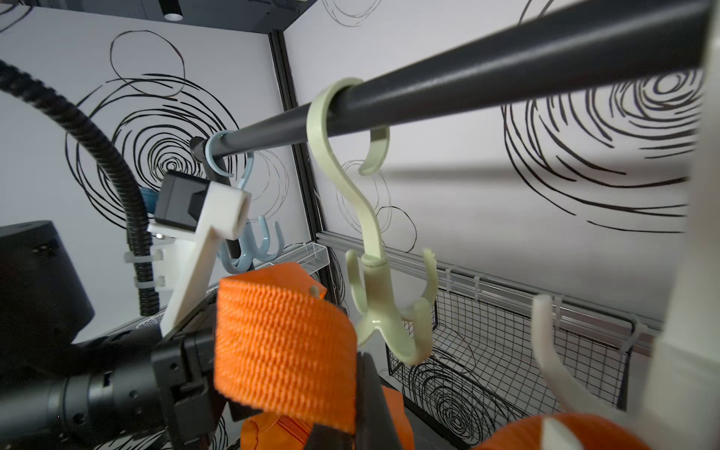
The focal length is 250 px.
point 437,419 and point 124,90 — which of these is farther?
point 437,419

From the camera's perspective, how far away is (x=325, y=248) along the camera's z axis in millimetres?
723

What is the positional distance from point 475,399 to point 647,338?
37.8 cm

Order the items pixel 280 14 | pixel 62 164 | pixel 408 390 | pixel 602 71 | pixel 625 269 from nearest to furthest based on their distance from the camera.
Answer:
1. pixel 602 71
2. pixel 625 269
3. pixel 62 164
4. pixel 280 14
5. pixel 408 390

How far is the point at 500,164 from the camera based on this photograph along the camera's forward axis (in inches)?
14.71

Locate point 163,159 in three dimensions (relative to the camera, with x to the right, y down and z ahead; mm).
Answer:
(-408, -130, 541)

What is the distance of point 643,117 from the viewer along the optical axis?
26.1cm

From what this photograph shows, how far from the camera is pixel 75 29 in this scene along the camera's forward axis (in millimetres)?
440

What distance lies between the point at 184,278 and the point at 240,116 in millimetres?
586

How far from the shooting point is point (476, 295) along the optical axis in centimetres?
43.1

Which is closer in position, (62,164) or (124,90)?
(62,164)

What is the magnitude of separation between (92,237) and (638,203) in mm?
851

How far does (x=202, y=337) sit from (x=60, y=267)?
0.09 metres

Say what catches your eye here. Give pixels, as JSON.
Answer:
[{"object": "hook", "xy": [381, 311]}, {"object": "strap", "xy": [280, 346]}]

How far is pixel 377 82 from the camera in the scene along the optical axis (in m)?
0.10

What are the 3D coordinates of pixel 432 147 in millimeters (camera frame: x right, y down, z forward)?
(142, -126, 445)

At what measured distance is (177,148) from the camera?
555mm

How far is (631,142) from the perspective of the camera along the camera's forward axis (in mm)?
272
